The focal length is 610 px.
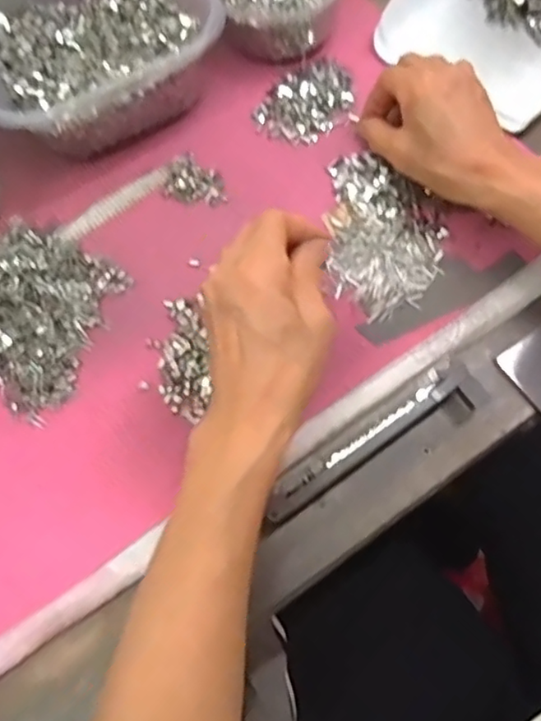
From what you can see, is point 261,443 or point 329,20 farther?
point 329,20

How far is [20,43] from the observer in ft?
1.55

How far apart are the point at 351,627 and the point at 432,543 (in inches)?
4.07

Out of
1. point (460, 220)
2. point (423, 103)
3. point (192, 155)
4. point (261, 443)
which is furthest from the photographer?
point (192, 155)

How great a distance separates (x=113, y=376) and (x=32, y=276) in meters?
0.09

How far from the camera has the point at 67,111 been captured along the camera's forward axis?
0.42 meters

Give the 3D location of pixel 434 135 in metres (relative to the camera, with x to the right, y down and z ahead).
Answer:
(0.103, -0.140, 0.370)

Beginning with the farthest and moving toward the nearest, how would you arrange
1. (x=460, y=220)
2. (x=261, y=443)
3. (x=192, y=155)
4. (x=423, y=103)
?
(x=192, y=155), (x=460, y=220), (x=423, y=103), (x=261, y=443)

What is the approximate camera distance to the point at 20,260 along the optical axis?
0.43m

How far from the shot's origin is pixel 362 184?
0.43 meters

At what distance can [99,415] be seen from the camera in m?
0.40

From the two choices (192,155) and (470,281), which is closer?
(470,281)

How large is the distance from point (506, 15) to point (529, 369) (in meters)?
0.30

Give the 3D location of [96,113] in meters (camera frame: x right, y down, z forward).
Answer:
(-0.116, -0.168, 0.422)

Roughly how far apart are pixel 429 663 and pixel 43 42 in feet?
1.94

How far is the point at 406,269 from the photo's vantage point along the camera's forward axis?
410 millimetres

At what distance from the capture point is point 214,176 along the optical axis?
446 millimetres

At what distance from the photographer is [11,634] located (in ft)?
1.18

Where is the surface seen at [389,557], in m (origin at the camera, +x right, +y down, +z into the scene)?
(0.110, 0.180, 0.553)

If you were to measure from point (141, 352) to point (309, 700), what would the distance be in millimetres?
330

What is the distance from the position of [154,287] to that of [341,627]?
340 millimetres

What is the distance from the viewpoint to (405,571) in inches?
21.50

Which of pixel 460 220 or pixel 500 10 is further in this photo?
pixel 500 10
